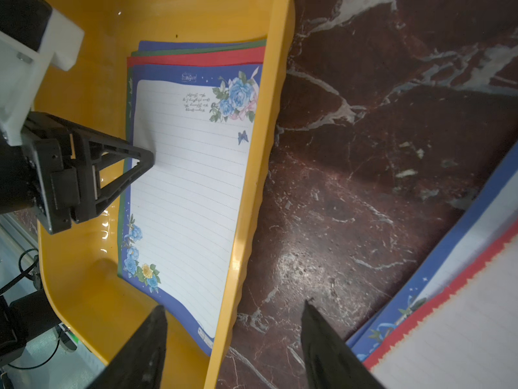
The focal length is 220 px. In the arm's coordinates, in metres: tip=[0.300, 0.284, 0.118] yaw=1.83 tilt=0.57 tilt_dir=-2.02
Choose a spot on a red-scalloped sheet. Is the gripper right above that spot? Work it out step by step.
Red-scalloped sheet: pixel (482, 320)
Going straight down, the gripper lands at: (288, 242)
Error right in the image ≈ 0.121 m
Error up in the image ≈ -0.026 m
Image right, in the arm's axes = (cos(yaw), sin(yaw)) = (cos(1.83), sin(1.83)) = (-0.256, 0.967)
Image up, in the arm's axes = (-sin(yaw), cos(yaw)) = (-0.967, -0.256)
Move = error right * image right + error up * image up = 0.121 * (-0.256, 0.967) + (-0.026) * (-0.967, -0.256) = (-0.006, 0.124) m
Target = tip + move = (0.300, 0.284) + (-0.006, 0.124) = (0.294, 0.408) m
Length of the move = sqrt((-0.006)^2 + 0.124^2) = 0.124 m
Lined up (within 0.02 m)? 0.124 >= 0.02, so no
